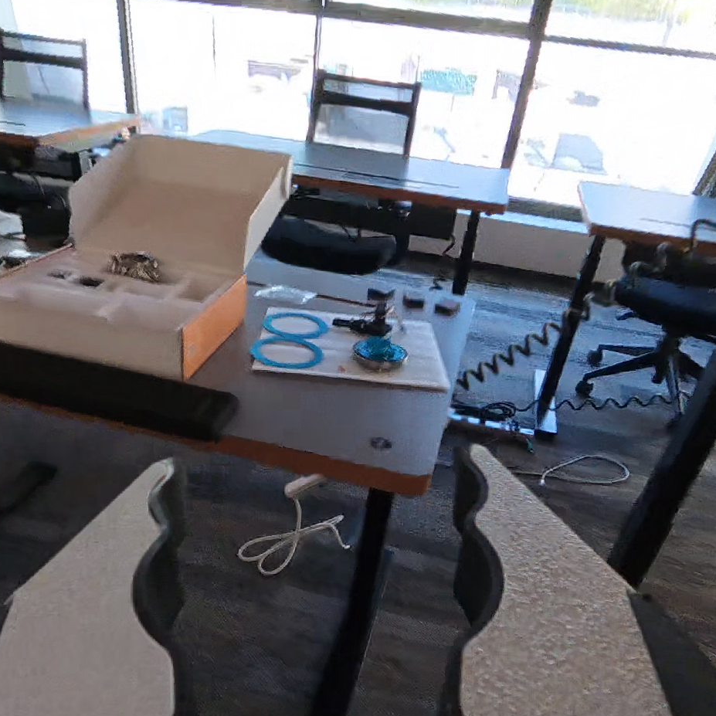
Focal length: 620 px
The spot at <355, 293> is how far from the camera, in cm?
Looks like 139 centimeters.

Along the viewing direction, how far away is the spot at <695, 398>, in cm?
It's about 105 centimeters away.

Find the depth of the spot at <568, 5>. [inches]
About 154 inches.

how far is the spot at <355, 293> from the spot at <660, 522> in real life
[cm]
Roughly 74 centimeters in a straight line.

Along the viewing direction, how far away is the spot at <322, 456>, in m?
Around 0.79 meters.

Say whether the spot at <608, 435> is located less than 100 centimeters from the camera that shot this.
No.

